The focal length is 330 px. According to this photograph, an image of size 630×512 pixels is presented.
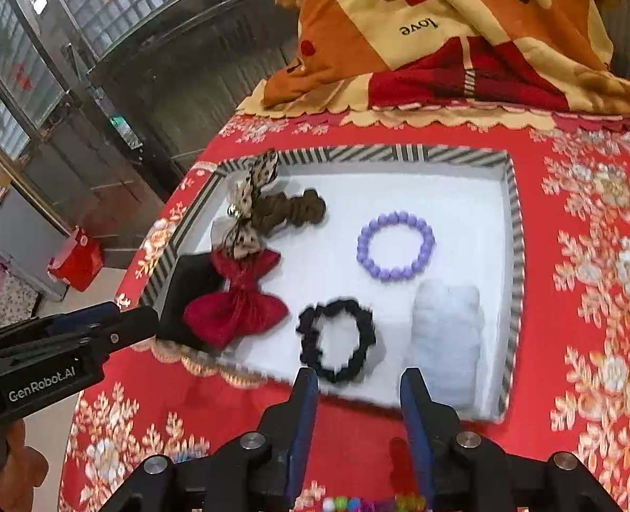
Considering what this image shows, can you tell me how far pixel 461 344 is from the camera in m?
0.16

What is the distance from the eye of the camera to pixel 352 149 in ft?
1.02

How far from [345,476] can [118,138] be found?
4.169 ft

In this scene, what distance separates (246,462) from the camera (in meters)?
0.07

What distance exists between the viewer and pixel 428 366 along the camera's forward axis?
0.17 metres

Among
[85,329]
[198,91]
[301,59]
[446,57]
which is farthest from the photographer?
[198,91]

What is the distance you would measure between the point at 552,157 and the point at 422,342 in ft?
0.89

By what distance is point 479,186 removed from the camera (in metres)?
0.27

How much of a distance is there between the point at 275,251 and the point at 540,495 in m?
0.27

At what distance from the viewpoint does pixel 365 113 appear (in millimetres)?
410

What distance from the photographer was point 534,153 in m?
0.28

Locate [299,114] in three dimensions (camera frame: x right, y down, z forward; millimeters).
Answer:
(-27, -217, 467)

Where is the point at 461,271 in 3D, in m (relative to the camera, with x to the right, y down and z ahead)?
(0.112, 0.010, 0.232)

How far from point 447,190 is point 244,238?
0.19 m

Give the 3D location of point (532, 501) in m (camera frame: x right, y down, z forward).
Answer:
(0.053, 0.060, 0.049)

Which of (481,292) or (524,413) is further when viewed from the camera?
(481,292)

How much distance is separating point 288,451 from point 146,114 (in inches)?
47.79

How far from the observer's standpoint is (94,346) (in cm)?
11.1

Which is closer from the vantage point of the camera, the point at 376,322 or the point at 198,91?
the point at 376,322

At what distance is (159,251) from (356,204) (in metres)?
0.26

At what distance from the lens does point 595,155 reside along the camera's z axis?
25.5 cm

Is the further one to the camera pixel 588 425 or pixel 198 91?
pixel 198 91

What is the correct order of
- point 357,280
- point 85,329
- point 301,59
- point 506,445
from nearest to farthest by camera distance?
point 85,329
point 506,445
point 357,280
point 301,59
